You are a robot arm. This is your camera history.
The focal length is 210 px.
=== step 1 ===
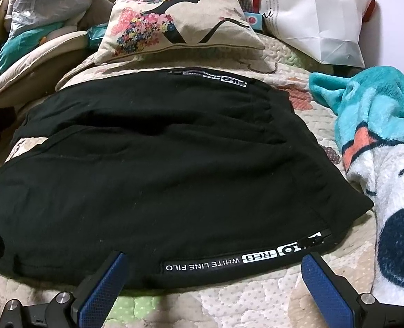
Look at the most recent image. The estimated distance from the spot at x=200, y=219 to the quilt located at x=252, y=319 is 0.09 metres.
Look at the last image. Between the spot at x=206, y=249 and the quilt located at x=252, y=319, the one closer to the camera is the quilt located at x=252, y=319.
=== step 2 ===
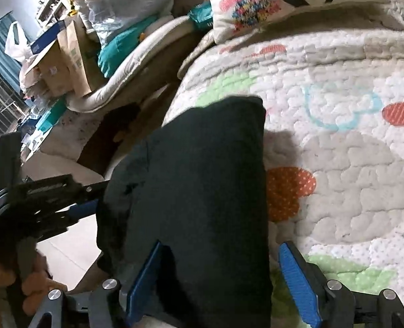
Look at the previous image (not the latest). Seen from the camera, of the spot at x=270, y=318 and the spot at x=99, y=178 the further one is the spot at x=99, y=178.
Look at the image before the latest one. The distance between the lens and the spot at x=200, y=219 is 0.17 metres.
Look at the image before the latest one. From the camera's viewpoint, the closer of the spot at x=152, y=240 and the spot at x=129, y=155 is the spot at x=152, y=240.
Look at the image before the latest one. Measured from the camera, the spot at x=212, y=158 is 0.22 metres away.
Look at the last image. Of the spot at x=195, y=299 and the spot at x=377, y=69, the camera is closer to the spot at x=195, y=299.
